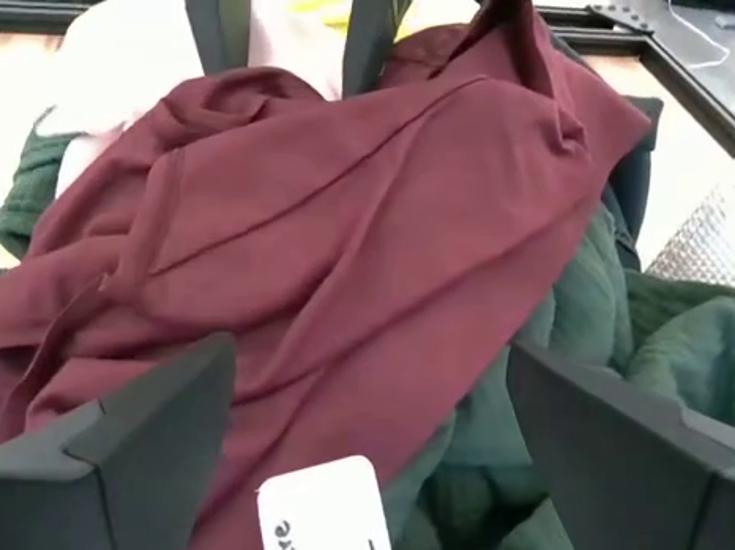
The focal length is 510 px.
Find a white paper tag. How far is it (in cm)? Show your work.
Position in the image: (317, 501)
Endpoints: (262, 532), (382, 510)
Span in the image = sqrt((382 - 262)^2 + (532 - 510)^2) = 122 px
True span: about 3.0 cm
Depth = focal length * true span / span in the image = 510 * 3.0 / 122 = 12.5 cm
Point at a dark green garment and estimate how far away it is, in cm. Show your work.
Position in the image: (33, 180)
Endpoints: (7, 250), (53, 135)
Span in the image = sqrt((53 - 7)^2 + (250 - 135)^2) = 124 px
True span: about 4.8 cm
Depth = focal length * true span / span in the image = 510 * 4.8 / 124 = 19.7 cm
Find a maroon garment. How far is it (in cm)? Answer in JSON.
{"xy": [352, 229], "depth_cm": 15.4}
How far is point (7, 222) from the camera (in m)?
0.194
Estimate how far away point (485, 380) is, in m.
0.159
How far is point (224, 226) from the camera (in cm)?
15.2
